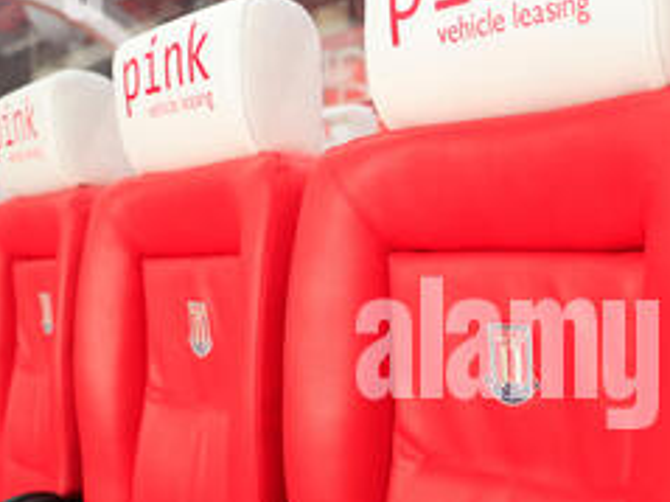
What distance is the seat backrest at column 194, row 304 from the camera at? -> It's 150.2 cm away.
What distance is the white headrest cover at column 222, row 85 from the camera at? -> It's 139.9 cm away.
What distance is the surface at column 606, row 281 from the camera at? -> It's 108.5 cm away.
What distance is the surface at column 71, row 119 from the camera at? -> It's 181.4 cm away.
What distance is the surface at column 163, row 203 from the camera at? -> It's 149.2 cm away.
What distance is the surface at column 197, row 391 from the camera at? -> It's 153.1 cm away.
